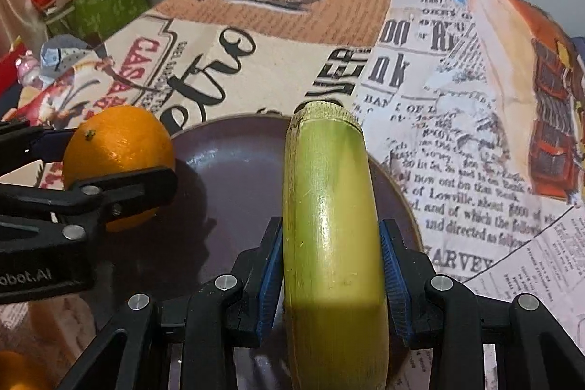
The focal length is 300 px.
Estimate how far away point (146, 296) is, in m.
0.065
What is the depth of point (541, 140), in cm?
20.0
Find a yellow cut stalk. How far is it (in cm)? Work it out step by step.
Pixel: (332, 245)
Endpoints: (283, 259), (380, 253)
Size in pixels = √((380 - 283)² + (259 - 253)²) = 97 px
True size ≈ 3.3 cm
Distance from the camera = focal length · true size / size in pixels = 300 · 3.3 / 97 = 10.2 cm
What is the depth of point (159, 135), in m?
0.129
